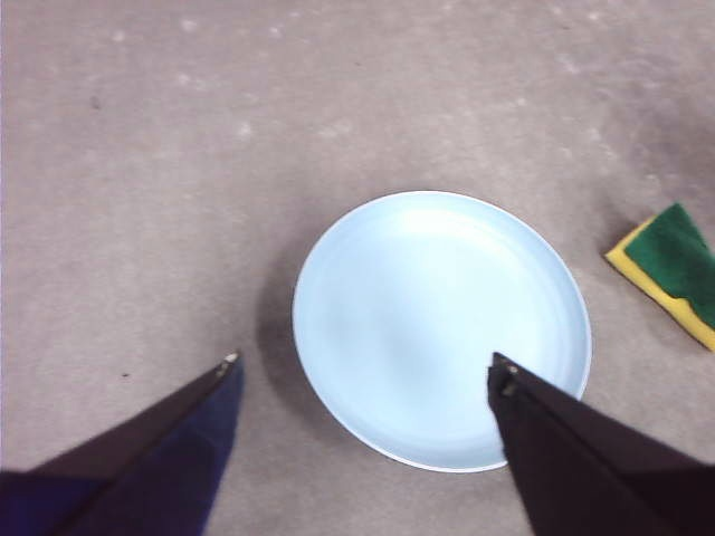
Holding the sponge still, which way must the gripper be shifted, left or right as the camera sees it, to end up at the sponge?
right

Would a small pan to the left move the sponge closer to the edge of the picture?
yes

